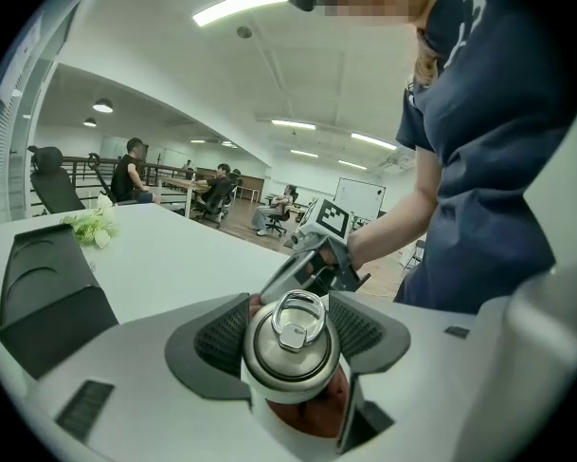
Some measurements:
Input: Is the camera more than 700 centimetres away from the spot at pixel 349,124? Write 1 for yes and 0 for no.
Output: 0
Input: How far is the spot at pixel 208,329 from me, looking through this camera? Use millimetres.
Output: 53 millimetres
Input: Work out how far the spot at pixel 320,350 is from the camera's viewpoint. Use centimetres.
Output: 6.8 centimetres
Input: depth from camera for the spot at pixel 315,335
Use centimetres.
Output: 7.0 centimetres
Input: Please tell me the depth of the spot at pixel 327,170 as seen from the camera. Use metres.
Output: 5.421 metres
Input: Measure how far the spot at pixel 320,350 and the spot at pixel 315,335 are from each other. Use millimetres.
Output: 10 millimetres
